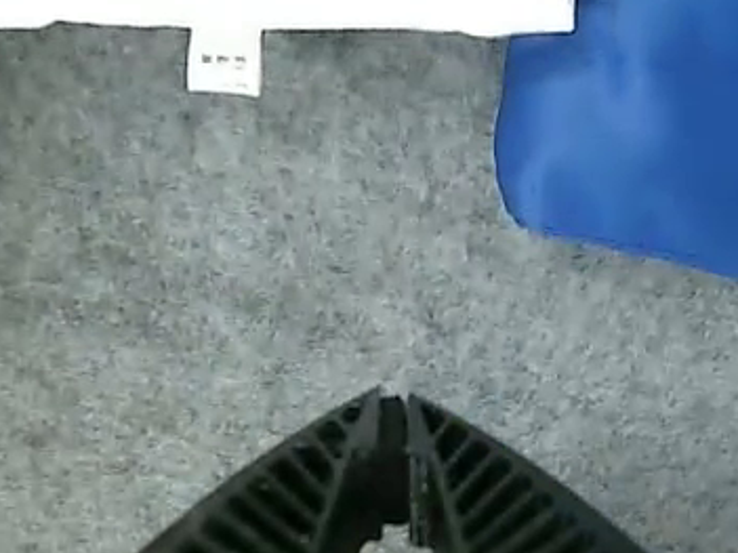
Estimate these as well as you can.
<question>what's the real distance the spot at pixel (99, 9) to the spot at pixel (200, 404)
Roughly is fine. Reply in plain English.</question>
<answer>94 mm</answer>
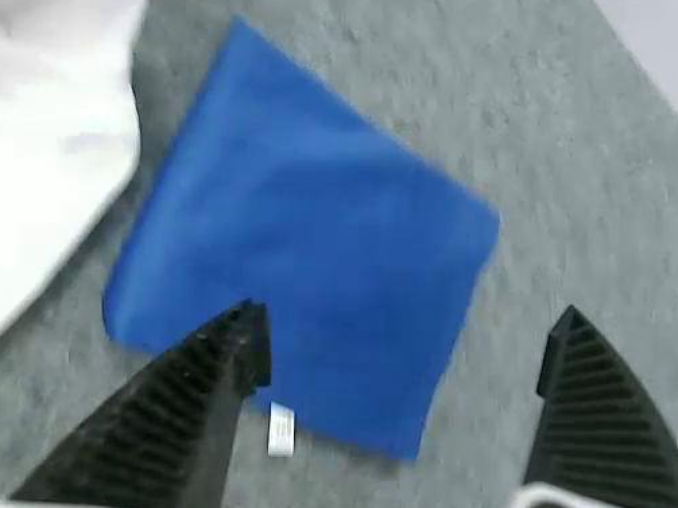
<question>what's the real distance the spot at pixel (363, 128) to the blue shirt located at (302, 231)
Roughly is fine. Reply in plain English.</question>
<answer>66 mm</answer>
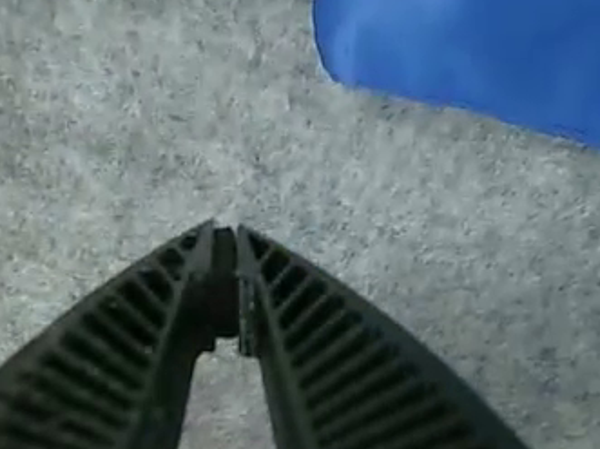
<question>what's the real distance the spot at pixel (321, 26) to the spot at pixel (570, 78)
Roughly is fine. Reply in plain English.</question>
<answer>59 mm</answer>
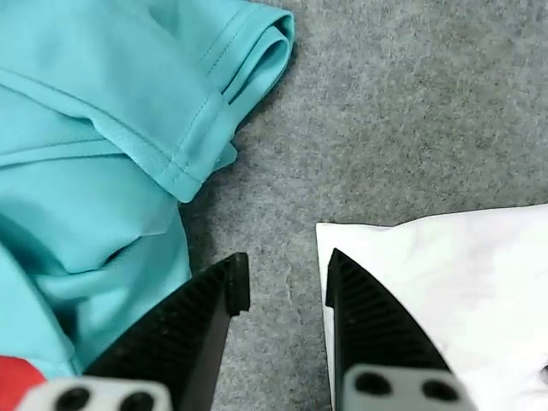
<question>what's the real distance the spot at pixel (390, 302) to the spot at pixel (282, 334)
Roughly is fine. Reply in plain English.</question>
<answer>137 mm</answer>
